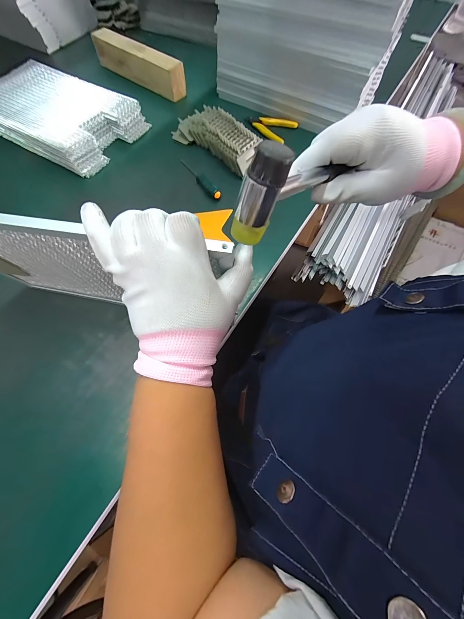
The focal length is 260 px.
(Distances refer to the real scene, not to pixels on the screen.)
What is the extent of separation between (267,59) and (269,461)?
720 millimetres

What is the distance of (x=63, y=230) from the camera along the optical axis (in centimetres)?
20.9

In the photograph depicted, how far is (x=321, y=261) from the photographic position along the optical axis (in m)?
0.611

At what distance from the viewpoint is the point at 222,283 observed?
21.8cm

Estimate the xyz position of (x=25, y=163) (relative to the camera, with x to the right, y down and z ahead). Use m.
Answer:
(-0.431, -0.306, 0.539)

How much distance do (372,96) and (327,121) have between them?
0.167 meters

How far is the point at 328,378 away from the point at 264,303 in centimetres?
34.3

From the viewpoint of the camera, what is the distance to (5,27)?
741 mm

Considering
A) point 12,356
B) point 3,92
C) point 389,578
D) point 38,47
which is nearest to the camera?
point 389,578

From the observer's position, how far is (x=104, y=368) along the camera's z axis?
1.188ft

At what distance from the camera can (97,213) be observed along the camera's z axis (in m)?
0.197

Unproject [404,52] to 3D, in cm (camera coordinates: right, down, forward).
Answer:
(55.0, -81.8, 82.2)

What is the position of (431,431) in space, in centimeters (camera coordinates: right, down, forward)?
(10.5, 6.4, 13.6)

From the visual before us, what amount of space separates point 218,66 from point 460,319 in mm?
728

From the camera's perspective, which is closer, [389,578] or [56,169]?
[389,578]

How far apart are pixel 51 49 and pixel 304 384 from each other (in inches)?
43.31

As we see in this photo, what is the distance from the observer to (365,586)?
0.114 m

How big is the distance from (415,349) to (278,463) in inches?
4.91

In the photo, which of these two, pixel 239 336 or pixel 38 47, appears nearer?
pixel 239 336

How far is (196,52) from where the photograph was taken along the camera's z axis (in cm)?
77.8

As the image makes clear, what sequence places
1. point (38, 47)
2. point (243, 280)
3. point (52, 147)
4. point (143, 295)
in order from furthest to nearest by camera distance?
point (38, 47) > point (52, 147) > point (243, 280) > point (143, 295)

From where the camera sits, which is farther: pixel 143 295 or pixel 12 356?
pixel 12 356

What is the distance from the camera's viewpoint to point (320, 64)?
0.498 metres
